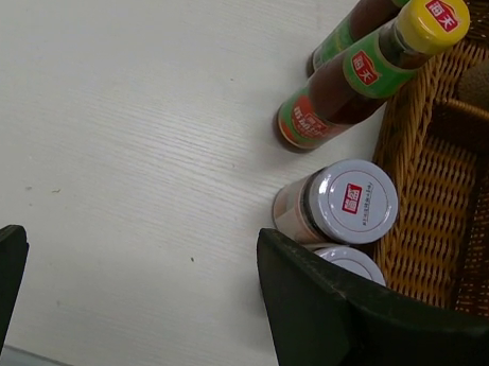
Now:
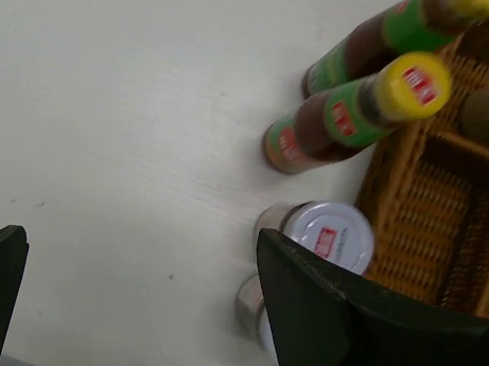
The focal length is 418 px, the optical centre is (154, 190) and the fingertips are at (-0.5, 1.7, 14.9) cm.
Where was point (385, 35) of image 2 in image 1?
out of view
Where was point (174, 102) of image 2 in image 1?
[185, 88]
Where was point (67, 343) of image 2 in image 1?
[86, 334]
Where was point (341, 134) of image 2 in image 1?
[362, 83]
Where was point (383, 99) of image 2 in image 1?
[408, 30]
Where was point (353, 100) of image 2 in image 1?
[375, 43]
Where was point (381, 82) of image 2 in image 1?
[404, 17]
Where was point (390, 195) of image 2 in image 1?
[406, 160]
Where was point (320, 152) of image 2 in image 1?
[336, 115]
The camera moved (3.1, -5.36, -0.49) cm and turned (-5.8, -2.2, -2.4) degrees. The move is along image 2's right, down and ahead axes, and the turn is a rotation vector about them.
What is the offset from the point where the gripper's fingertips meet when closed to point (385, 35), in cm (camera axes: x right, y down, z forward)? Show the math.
Match in image 1: out of view, so can't triangulate
Estimated depth ~ 26.5 cm
Right of the camera ~ 14.9 cm
Down from the camera ~ -10.0 cm
From the fingertips = (right, down, depth) - fingertips = (14.9, -10.0, 26.5) - (-0.5, 1.7, 14.9) = (15.4, -11.7, 11.6) cm
If I closed now, would that point be between the fingertips? no
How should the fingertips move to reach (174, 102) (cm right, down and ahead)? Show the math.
Match in image 1: (185, 88)
Lens distortion: small
Corrected for the turn = (185, 88) rotated by (5.8, 2.2, 2.4) degrees = (208, 43)
Shift in y = 43 - 102 = -59 px
Pixels from centre = 43 - 190 = -147 px
Depth = (focal length * move down - pixels from centre * move ahead) / shift = (418 * (-5.36) - (-147) * (-0.49)) / (-59) = (-2240.48 - 72.03) / (-59) = -2312.51 / (-59) = 39.2 cm
Right of the camera = (x - centre x) * depth / focal length = (174 - 154) * 39.2 / 418 = 1.9 cm
Down from the camera = (y - centre y) * depth / focal length = (102 - 190) * 39.2 / 418 = -8.3 cm
From the fingertips = (right, down, depth) - fingertips = (1.9, -8.3, 39.2) - (-0.5, 1.7, 14.9) = (2.4, -10.0, 24.3) cm
If I closed now, would that point be between the fingertips? no
